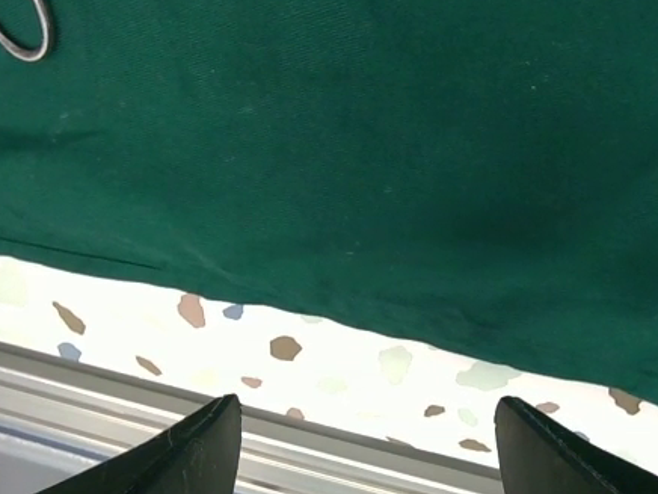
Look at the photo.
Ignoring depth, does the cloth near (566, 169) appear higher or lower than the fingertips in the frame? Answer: higher
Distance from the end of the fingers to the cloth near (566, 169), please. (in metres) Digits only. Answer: 0.078
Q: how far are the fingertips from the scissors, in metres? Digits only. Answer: 0.137
